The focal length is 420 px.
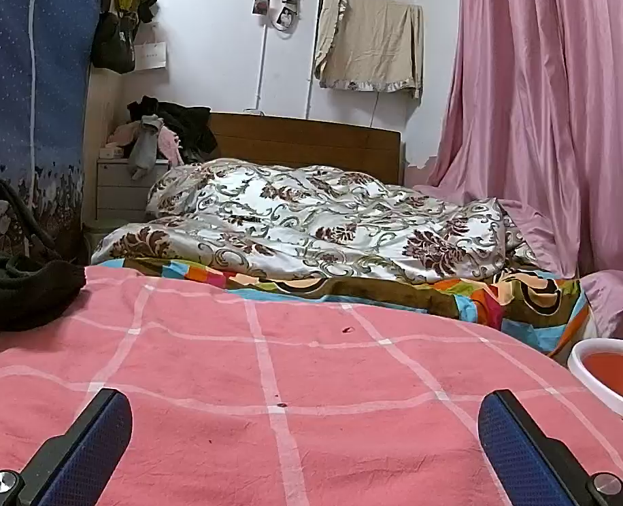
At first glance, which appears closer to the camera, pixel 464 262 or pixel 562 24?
pixel 464 262

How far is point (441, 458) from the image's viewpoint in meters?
0.188

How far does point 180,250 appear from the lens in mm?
858

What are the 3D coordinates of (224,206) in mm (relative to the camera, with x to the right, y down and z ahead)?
(-295, -160, 1404)

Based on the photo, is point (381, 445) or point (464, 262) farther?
point (464, 262)

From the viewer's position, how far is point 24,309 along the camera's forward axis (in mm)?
258

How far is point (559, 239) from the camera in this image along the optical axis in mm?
1219

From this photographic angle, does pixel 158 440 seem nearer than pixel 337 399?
Yes

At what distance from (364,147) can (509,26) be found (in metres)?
1.411

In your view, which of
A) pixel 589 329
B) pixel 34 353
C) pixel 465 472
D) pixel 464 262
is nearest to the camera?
pixel 465 472

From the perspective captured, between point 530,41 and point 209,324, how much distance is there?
162.6cm

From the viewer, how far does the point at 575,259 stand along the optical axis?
45.84 inches

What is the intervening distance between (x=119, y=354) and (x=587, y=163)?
5.013 ft

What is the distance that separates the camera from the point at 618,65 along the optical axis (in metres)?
0.898

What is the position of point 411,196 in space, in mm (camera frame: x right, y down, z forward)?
(482, -272, 1964)

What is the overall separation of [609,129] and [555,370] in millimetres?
1136

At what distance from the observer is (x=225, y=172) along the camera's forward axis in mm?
1520

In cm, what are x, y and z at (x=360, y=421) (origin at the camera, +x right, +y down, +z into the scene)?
(2.9, 9.7, 22.8)

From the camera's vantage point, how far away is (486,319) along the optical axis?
2.621 ft

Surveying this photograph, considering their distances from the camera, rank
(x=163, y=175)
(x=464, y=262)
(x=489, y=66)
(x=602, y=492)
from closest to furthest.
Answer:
(x=602, y=492), (x=464, y=262), (x=489, y=66), (x=163, y=175)

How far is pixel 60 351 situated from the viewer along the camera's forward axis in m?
0.248

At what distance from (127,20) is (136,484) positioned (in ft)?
8.394

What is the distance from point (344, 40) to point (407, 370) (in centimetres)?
276.2
